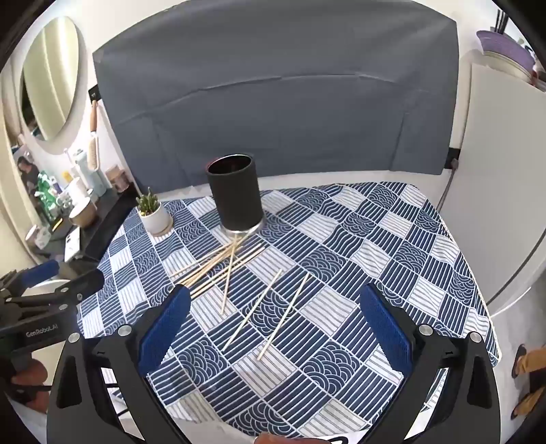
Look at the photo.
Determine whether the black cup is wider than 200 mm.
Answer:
no
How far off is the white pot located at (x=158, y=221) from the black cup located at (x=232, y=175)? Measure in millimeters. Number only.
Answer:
263
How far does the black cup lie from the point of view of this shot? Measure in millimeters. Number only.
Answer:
387
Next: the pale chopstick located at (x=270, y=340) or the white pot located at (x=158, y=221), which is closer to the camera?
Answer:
pale chopstick
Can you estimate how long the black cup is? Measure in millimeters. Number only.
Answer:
179
